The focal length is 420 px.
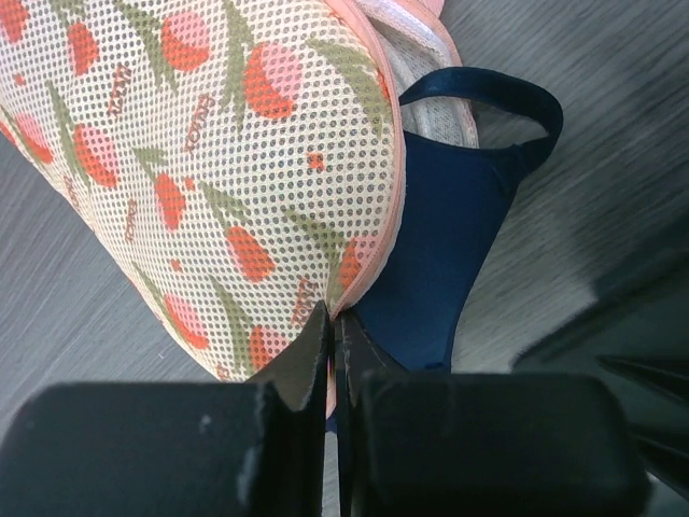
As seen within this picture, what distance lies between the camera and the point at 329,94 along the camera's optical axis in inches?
5.48

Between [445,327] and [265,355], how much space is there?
7.2cm

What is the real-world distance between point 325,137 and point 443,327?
0.280 feet

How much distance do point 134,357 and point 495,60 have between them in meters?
0.263

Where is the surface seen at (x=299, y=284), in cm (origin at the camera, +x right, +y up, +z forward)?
(-1.6, -0.9, 15.2)

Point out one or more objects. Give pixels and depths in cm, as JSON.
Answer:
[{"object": "bra", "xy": [431, 248], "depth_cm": 16.0}]

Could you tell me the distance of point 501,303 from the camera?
17.9cm

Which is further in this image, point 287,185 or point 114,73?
point 114,73

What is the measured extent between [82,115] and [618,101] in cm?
22.0

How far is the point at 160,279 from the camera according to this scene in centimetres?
18.8

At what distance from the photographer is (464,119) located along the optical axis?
16.3cm

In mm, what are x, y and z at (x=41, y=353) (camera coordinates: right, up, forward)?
(-224, -69, 308)

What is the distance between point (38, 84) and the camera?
0.194 metres

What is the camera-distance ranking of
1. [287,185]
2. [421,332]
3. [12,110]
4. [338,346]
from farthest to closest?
[12,110] > [421,332] > [287,185] > [338,346]

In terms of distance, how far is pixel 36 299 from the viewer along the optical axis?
0.301 metres

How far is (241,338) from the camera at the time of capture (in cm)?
17.1

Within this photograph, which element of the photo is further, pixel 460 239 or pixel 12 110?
pixel 12 110

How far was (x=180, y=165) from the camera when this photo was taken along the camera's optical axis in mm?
169
